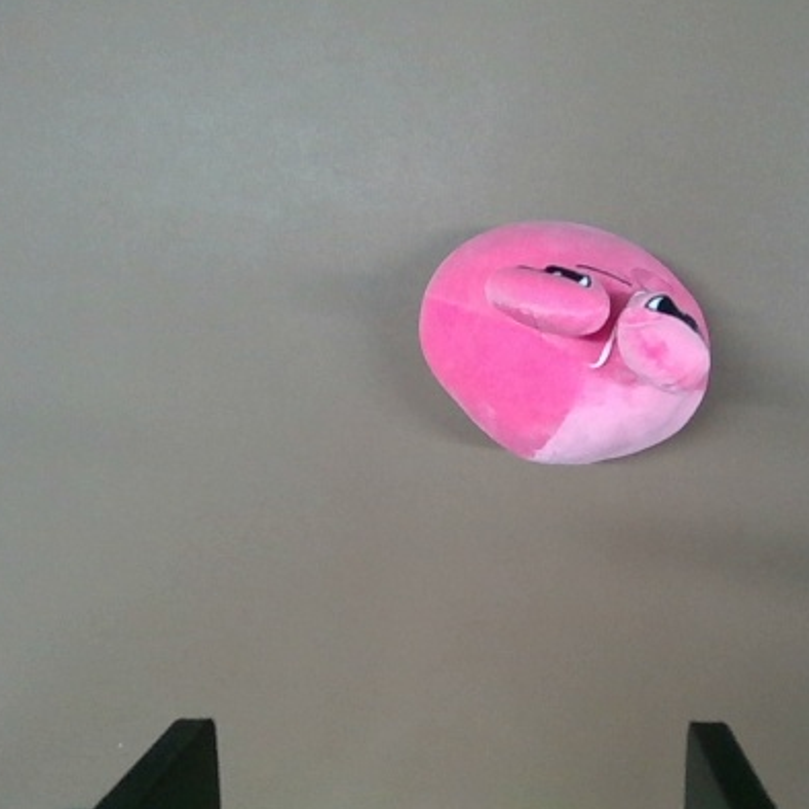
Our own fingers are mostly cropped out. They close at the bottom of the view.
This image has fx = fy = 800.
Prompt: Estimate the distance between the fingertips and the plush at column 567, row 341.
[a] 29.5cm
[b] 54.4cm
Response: a

